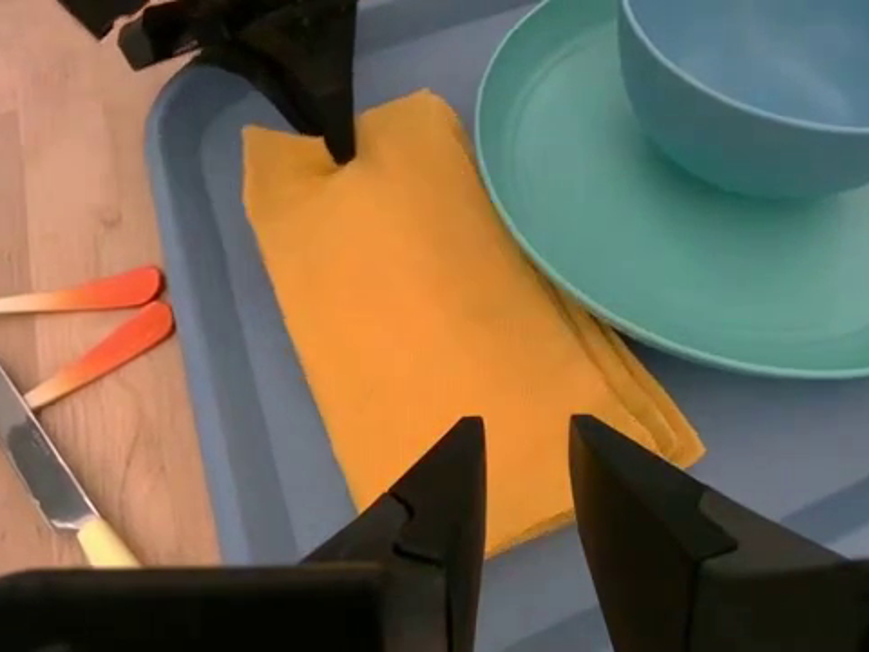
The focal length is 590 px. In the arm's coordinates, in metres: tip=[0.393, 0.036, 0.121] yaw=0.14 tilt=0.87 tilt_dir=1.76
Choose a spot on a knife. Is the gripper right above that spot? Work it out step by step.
Knife: at (37, 475)
Where the gripper would land: (514, 546)
Gap right in the picture: about -0.187 m
Gap up in the picture: about 0.026 m
Picture right, in the arm's axes = (cos(yaw), sin(yaw)) = (cos(0.14), sin(0.14)) = (0.990, 0.140)
Picture up, in the arm's axes = (-sin(yaw), cos(yaw)) = (-0.140, 0.990)
Move = gap right * picture right + gap up * picture up = -0.187 * (0.990, 0.140) + 0.026 * (-0.140, 0.990) = (-0.189, 0.000) m
New position = tip + move = (0.393, 0.036) + (-0.189, 0.000) = (0.204, 0.036) m
Length of the move = sqrt((-0.189)^2 + 0.000^2) = 0.189 m
Lined up (within 0.02 m)? 0.189 >= 0.02, so no
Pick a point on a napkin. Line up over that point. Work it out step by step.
Napkin: at (426, 326)
Where the gripper would land: (514, 546)
Gap right in the picture: about -0.033 m
Gap up in the picture: about 0.086 m
Picture right, in the arm's axes = (cos(yaw), sin(yaw)) = (cos(0.14), sin(0.14)) = (0.990, 0.140)
Picture up, in the arm's axes = (-sin(yaw), cos(yaw)) = (-0.140, 0.990)
Move = gap right * picture right + gap up * picture up = -0.033 * (0.990, 0.140) + 0.086 * (-0.140, 0.990) = (-0.045, 0.081) m
New position = tip + move = (0.393, 0.036) + (-0.045, 0.081) = (0.348, 0.117) m
Length of the move = sqrt((-0.045)^2 + 0.081^2) = 0.093 m
Lined up already (within 0.02 m)? 0.093 >= 0.02, so no
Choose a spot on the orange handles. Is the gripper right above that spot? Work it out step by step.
Orange handles: at (104, 290)
Where the gripper would land: (514, 546)
Gap right in the picture: about -0.189 m
Gap up in the picture: about 0.115 m
Picture right, in the arm's axes = (cos(yaw), sin(yaw)) = (cos(0.14), sin(0.14)) = (0.990, 0.140)
Picture up, in the arm's axes = (-sin(yaw), cos(yaw)) = (-0.140, 0.990)
Move = gap right * picture right + gap up * picture up = -0.189 * (0.990, 0.140) + 0.115 * (-0.140, 0.990) = (-0.203, 0.087) m
New position = tip + move = (0.393, 0.036) + (-0.203, 0.087) = (0.190, 0.123) m
Length of the move = sqrt((-0.203)^2 + 0.087^2) = 0.221 m
Lined up (within 0.02 m)? 0.221 >= 0.02, so no
